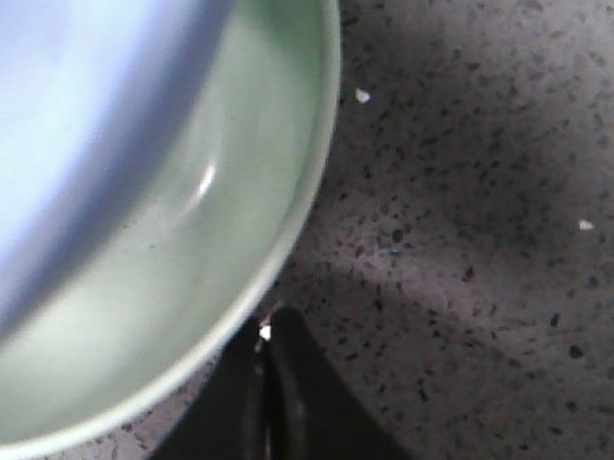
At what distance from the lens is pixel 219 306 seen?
4.38 inches

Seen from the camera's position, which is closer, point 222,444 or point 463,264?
point 222,444

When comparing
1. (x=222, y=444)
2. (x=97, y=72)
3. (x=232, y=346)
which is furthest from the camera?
(x=97, y=72)

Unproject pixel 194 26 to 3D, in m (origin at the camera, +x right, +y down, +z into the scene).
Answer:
(-0.024, -0.043, 0.139)

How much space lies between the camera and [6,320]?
13.7cm

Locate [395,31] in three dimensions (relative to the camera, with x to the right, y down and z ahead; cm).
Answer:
(2.1, -4.7, 15.9)

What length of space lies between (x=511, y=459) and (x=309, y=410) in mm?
87

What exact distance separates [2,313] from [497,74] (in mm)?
120

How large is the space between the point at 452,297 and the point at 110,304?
76 mm

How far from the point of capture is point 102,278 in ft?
0.494

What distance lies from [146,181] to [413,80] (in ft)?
0.219

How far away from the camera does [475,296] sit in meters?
0.155

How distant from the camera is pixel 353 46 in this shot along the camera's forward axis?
0.524 feet

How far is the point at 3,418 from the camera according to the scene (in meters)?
0.118

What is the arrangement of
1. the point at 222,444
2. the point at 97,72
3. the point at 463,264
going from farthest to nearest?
the point at 463,264
the point at 97,72
the point at 222,444

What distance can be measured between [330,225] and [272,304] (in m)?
0.023

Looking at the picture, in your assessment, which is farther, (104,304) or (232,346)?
(104,304)

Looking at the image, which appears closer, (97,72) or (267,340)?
(267,340)

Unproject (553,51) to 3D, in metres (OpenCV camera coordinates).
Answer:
(0.056, -0.041, 0.155)

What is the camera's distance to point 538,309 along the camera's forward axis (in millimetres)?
153

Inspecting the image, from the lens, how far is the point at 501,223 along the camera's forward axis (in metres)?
0.155

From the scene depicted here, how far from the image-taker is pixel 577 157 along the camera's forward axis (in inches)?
6.04

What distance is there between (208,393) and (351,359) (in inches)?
2.90
